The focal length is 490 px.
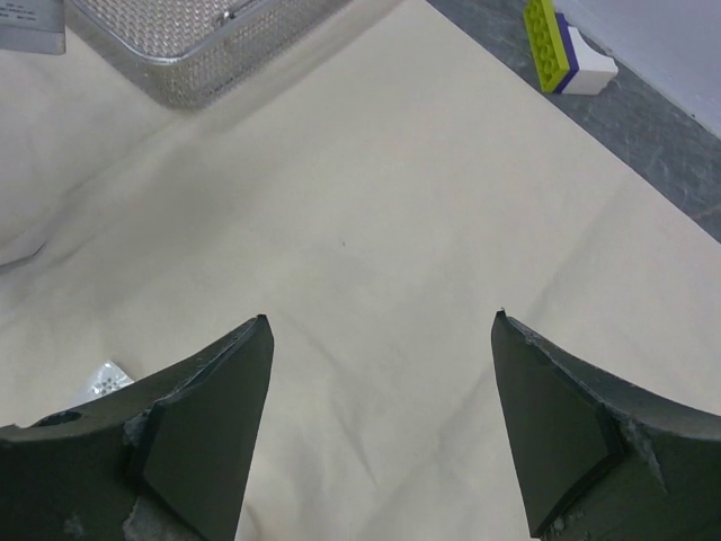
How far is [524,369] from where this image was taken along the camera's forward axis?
115mm

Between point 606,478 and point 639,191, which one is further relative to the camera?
point 639,191

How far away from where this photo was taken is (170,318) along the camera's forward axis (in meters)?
0.321

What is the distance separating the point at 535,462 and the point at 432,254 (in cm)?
26.4

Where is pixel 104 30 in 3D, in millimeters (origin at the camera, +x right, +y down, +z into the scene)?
(-166, -155, 323)

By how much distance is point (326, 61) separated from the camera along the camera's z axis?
409 mm

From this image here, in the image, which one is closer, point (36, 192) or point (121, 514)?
point (121, 514)

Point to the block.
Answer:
(566, 45)

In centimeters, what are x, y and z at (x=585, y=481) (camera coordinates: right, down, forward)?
(3.8, 3.6, 8.0)

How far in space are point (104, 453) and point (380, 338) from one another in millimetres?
278

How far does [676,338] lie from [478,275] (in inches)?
6.66

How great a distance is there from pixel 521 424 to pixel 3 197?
36.1cm

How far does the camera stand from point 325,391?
0.319 metres

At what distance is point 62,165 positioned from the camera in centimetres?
34.7

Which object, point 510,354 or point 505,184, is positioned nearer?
point 510,354

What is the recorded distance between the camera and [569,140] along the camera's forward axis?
41.9cm

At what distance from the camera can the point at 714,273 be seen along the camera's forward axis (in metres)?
0.397

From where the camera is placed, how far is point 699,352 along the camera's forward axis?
0.369m
